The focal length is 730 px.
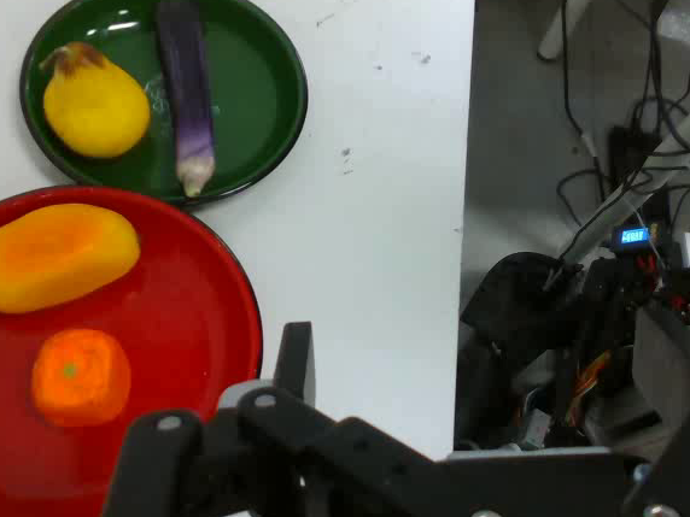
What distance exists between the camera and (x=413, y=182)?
2.082ft

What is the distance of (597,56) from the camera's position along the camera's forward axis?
4.786ft

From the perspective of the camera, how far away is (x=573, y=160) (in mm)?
1350

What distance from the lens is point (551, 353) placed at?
941 mm

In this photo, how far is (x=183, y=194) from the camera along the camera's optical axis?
58.7cm

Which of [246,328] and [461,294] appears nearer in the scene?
[246,328]

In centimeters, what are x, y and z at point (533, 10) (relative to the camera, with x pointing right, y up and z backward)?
(38.4, 50.7, -148.8)

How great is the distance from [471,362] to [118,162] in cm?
61.6

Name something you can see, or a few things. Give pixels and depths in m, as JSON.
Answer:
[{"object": "red plate", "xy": [198, 327], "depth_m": 0.539}]

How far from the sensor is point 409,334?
578 mm

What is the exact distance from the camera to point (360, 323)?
1.886ft

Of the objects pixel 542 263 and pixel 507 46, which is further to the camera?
pixel 507 46

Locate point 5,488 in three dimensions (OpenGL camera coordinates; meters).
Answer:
(-0.220, -0.149, -0.481)

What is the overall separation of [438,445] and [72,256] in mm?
295

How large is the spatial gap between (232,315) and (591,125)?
1.058 meters

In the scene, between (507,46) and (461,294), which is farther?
(507,46)

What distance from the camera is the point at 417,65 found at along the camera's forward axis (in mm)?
686

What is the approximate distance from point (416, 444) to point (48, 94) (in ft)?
1.242
